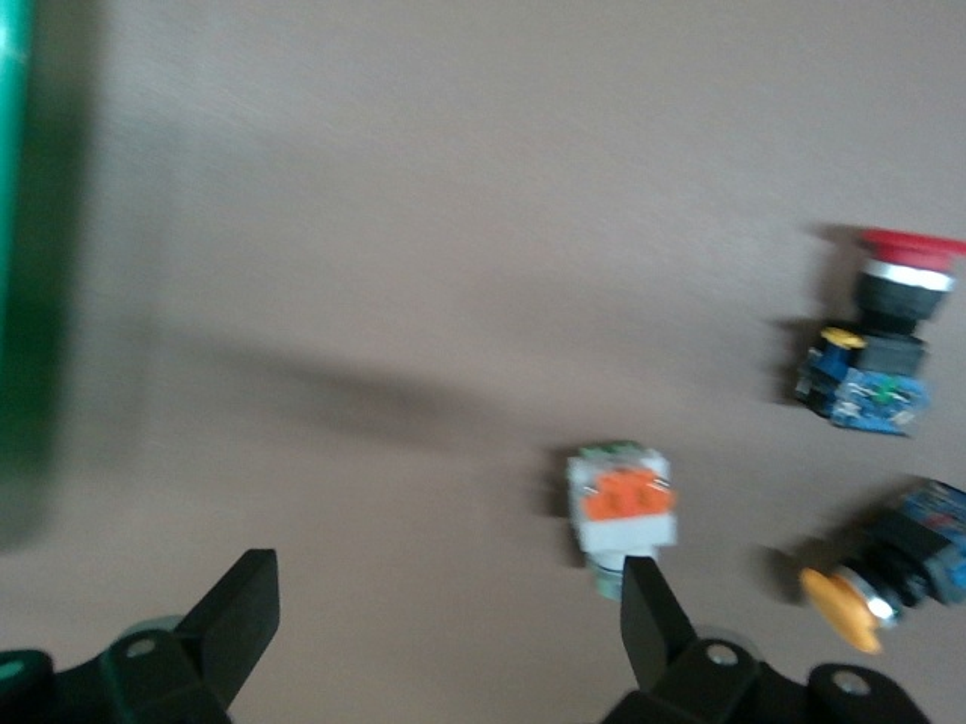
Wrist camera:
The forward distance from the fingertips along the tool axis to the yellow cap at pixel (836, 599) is 8.3 centimeters.
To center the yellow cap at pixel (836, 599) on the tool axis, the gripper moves 16.1 centimeters to the right and 4.5 centimeters down.
